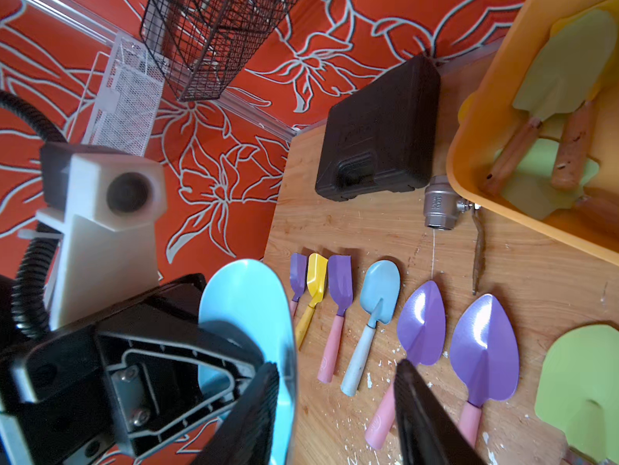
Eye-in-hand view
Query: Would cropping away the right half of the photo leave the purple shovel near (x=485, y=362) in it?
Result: No.
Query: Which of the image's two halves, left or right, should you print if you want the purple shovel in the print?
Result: Right.
